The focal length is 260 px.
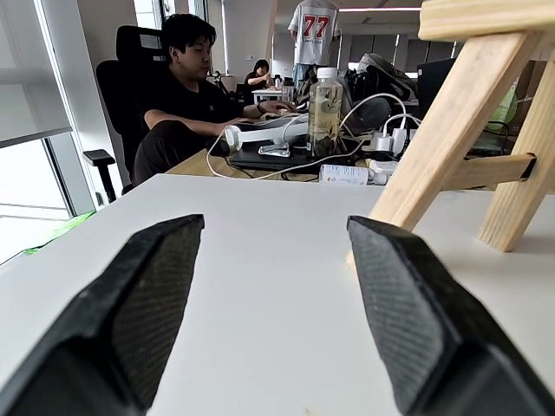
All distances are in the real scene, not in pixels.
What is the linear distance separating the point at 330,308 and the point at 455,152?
6.33 inches

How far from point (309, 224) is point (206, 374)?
240 millimetres

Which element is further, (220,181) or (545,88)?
(220,181)

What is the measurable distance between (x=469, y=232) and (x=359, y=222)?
348mm

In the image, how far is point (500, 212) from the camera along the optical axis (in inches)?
12.08

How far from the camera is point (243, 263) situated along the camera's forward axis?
30.1cm

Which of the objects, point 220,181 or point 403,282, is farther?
point 220,181

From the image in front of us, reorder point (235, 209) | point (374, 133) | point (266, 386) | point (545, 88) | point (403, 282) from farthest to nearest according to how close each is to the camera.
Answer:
point (374, 133), point (235, 209), point (545, 88), point (266, 386), point (403, 282)

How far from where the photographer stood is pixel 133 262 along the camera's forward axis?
0.206 ft

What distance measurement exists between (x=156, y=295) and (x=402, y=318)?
60mm

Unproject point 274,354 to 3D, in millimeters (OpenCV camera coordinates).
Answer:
(-1, 105, 198)

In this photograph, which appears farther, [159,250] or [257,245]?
[257,245]

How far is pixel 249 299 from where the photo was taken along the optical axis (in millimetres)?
249

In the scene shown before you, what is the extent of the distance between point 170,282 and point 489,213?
382 millimetres

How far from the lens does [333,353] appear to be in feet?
0.650

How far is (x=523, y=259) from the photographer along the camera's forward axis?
0.299 metres

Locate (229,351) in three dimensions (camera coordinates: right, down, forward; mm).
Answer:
(-36, 104, 201)

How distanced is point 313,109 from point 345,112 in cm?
9.5

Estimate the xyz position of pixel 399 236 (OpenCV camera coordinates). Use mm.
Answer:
(33, 6, 71)

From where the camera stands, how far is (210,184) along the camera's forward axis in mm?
538

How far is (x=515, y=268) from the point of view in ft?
0.932

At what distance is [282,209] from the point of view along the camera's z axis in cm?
42.9

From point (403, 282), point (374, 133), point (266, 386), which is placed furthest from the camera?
point (374, 133)
